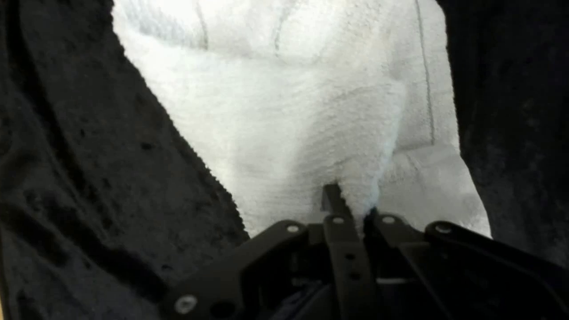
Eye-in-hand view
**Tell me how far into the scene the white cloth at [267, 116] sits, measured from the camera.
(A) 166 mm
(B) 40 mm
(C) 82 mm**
A

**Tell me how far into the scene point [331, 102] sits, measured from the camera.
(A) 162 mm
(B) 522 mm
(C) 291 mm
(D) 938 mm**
A

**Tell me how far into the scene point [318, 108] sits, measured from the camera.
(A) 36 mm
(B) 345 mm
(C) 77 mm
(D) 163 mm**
D

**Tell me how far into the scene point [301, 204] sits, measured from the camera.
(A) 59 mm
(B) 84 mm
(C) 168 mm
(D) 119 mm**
C

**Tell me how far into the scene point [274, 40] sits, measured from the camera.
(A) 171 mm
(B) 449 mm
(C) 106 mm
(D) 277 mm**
A

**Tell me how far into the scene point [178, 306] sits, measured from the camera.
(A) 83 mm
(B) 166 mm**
A

